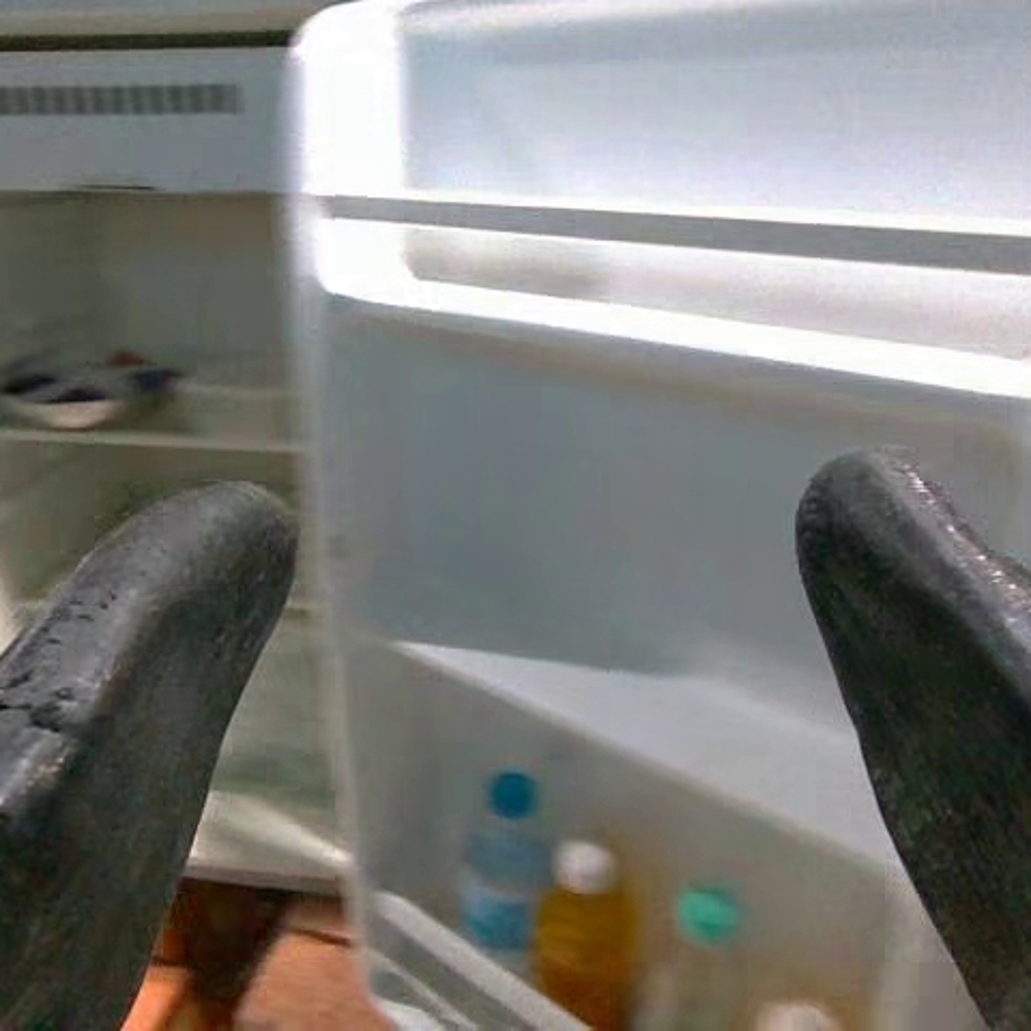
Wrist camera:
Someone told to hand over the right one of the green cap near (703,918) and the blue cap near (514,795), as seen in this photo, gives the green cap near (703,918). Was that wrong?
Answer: No
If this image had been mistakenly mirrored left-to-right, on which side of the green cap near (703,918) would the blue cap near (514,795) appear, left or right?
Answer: Right
